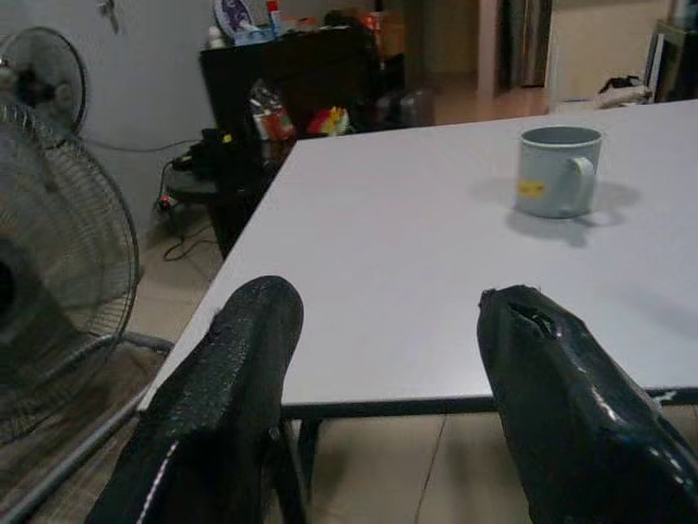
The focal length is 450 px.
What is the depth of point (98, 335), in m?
0.69
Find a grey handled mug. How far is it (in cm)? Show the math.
Pixel: (558, 163)
Opposite edges: (519, 168), (595, 174)
Apparent size = √((595 - 519)² + (174 - 168)²) = 76 px
Real size ≈ 6.9 cm
Distance from the camera = focal length · real size / apparent size = 450 · 6.9 / 76 = 40.9 cm
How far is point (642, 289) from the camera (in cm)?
34.8
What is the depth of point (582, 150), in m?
0.41
